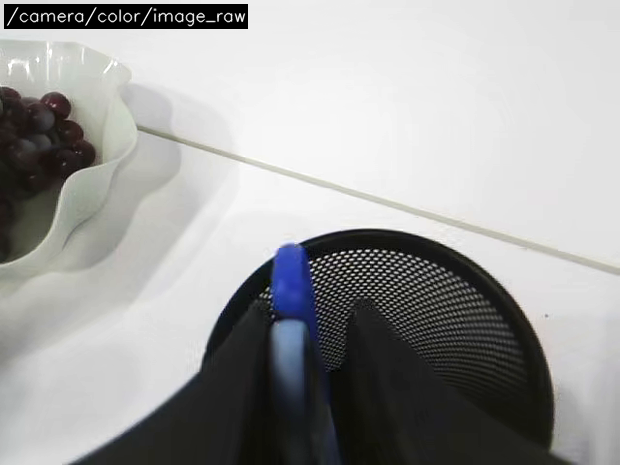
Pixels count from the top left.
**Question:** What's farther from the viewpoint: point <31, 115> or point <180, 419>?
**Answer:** point <31, 115>

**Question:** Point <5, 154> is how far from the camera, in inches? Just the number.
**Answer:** 10.4

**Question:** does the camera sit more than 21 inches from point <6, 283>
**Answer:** Nope

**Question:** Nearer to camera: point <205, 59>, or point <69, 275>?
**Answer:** point <69, 275>

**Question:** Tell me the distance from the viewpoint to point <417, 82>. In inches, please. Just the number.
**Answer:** 13.7

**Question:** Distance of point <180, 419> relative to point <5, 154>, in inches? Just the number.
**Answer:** 9.9

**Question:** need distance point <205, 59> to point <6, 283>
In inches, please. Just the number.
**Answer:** 9.0

